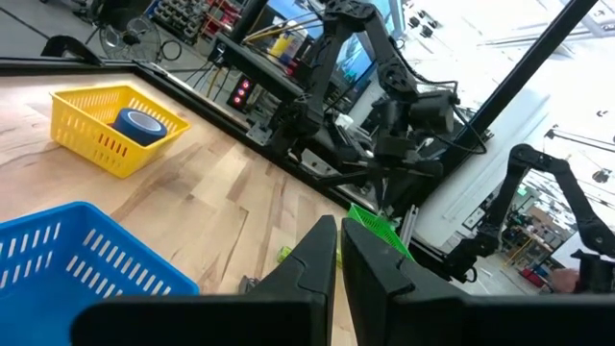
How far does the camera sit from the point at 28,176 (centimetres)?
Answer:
34.1 cm.
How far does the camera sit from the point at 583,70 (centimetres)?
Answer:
323.2 cm.
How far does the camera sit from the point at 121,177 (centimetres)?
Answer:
42.4 cm.
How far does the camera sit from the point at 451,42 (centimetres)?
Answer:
405.9 cm.
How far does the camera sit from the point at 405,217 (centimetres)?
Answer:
82.5 cm.
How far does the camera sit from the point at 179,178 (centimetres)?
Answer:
51.9 cm.
